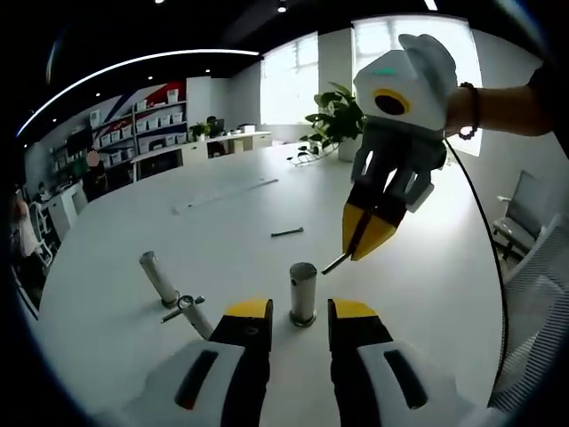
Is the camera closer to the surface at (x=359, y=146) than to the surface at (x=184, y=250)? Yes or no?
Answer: No.
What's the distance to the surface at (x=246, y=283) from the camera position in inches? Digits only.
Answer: 7.9
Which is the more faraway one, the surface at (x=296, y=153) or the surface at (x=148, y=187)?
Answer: surface at (x=296, y=153)
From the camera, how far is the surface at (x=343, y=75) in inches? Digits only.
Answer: 84.3
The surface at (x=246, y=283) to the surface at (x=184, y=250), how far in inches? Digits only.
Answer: 4.9
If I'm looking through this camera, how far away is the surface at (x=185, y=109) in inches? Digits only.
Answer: 146.1
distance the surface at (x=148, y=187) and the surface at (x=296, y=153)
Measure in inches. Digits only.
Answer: 28.1
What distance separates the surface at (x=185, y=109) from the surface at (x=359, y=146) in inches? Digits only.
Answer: 197.5
